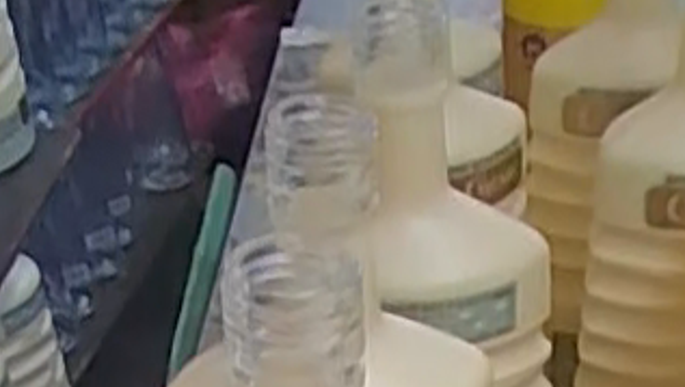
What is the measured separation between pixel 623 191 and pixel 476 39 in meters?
0.12

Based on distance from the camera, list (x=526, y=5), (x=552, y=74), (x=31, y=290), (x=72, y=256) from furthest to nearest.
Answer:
(x=72, y=256) > (x=31, y=290) > (x=526, y=5) > (x=552, y=74)

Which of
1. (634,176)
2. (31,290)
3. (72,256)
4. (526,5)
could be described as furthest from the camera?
(72,256)

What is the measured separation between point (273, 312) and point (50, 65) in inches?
32.64

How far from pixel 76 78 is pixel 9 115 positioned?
0.893ft

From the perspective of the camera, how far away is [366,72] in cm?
44.2

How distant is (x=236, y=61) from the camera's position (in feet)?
4.70

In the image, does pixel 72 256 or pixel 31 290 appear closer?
pixel 31 290

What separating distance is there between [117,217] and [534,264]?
89.2 centimetres

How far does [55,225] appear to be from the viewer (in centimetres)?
115.8

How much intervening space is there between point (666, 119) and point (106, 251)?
2.668 ft

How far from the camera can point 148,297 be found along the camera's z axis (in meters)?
1.38

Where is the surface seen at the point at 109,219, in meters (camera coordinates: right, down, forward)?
(-0.228, 0.025, 1.282)

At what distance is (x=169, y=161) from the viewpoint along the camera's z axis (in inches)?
53.99

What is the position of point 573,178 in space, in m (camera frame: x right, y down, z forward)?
(0.104, -0.007, 0.611)

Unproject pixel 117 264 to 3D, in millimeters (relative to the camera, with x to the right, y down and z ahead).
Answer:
(-223, 71, 1300)

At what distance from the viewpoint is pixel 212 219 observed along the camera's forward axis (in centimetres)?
77.0

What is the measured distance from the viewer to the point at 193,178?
138.5 centimetres

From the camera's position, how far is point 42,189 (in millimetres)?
830

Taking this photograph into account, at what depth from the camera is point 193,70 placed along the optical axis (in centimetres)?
143.2

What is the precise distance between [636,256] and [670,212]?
27 millimetres

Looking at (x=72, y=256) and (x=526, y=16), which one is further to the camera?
(x=72, y=256)
